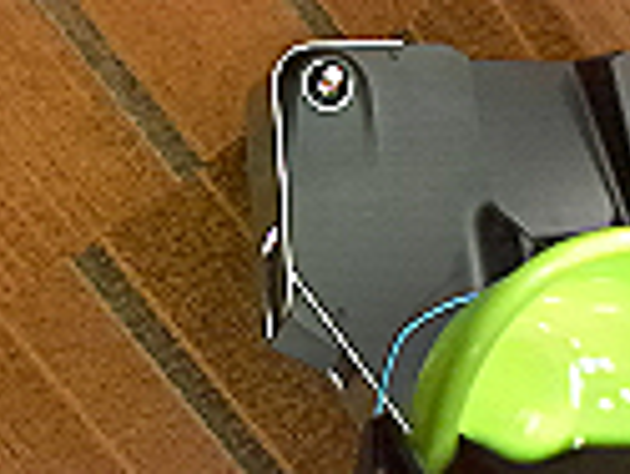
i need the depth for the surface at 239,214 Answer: 72.9 cm.
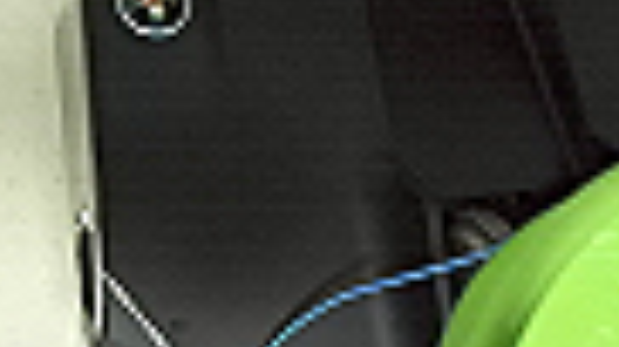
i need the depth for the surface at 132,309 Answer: 40.3 cm.
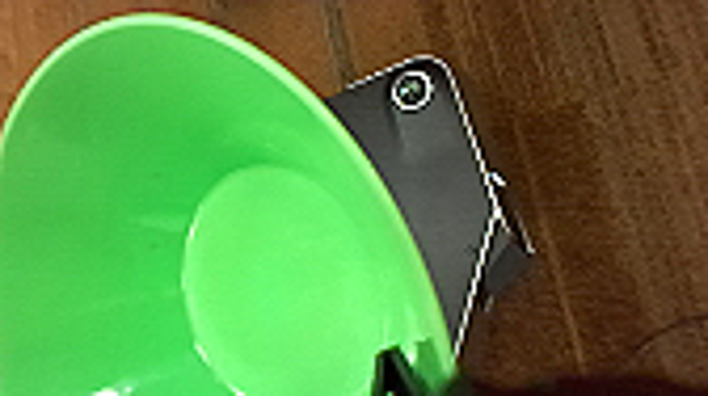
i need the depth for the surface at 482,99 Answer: 75.5 cm.
